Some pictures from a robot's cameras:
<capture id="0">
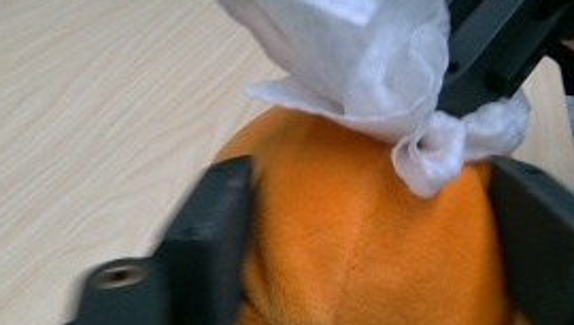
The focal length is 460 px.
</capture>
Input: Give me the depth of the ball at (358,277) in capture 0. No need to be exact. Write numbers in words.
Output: eight centimetres
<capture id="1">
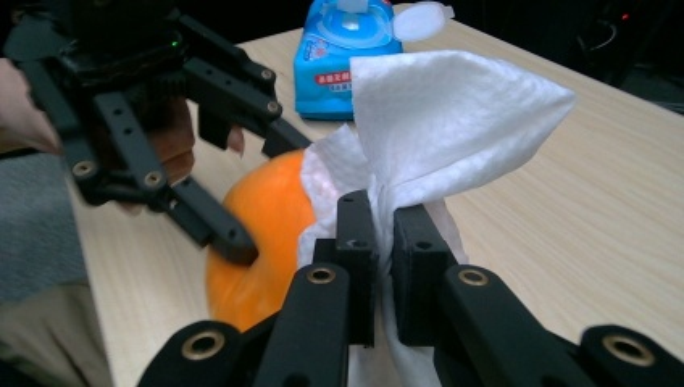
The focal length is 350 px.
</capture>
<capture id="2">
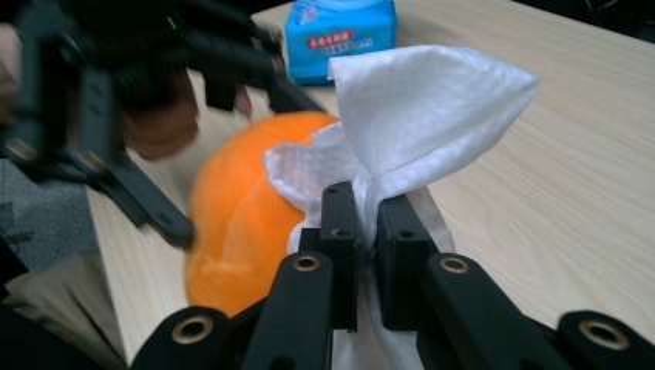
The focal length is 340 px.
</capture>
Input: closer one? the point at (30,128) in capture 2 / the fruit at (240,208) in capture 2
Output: the fruit at (240,208) in capture 2
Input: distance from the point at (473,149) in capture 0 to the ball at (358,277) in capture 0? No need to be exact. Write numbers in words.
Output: four centimetres
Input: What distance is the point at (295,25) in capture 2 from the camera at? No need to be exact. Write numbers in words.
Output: thirty-four centimetres
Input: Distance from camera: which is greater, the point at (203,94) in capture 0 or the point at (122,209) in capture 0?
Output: the point at (203,94) in capture 0
